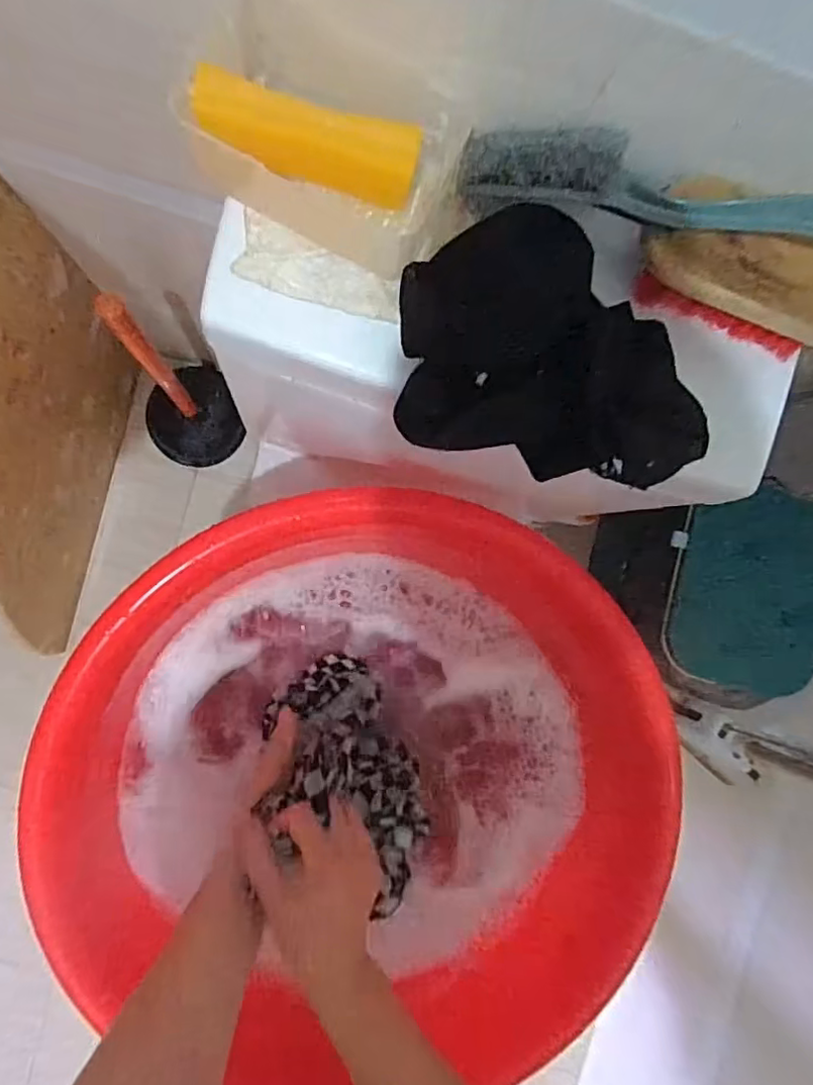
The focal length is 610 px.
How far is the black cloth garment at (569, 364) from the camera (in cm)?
32.5
